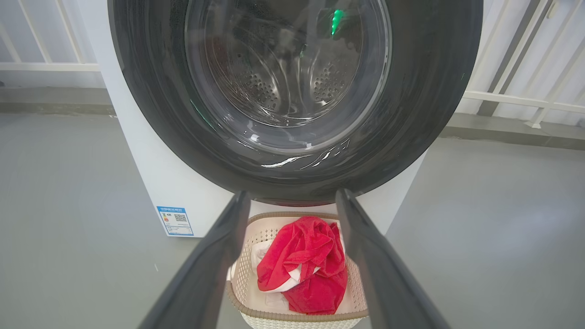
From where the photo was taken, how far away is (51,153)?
0.914 metres

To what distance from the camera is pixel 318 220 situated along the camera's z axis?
0.485 m

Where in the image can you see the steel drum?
(278, 87)

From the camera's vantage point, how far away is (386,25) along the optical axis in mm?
313

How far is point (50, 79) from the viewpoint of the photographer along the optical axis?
1179 mm

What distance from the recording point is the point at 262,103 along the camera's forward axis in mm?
440

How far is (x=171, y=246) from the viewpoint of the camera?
64.1cm

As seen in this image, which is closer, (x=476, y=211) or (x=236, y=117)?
(x=236, y=117)

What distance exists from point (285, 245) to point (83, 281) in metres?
0.534

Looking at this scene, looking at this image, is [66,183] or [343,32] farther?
[66,183]

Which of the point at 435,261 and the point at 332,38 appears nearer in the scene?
the point at 332,38

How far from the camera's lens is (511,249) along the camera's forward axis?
0.715 m

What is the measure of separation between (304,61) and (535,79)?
5.498 feet

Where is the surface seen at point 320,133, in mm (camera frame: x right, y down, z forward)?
(55, -88, 457)

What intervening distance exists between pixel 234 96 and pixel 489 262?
0.870 meters

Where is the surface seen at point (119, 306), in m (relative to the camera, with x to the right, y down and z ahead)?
(-0.411, 0.306, 0.503)

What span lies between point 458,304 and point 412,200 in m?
0.406

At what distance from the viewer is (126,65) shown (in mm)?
317
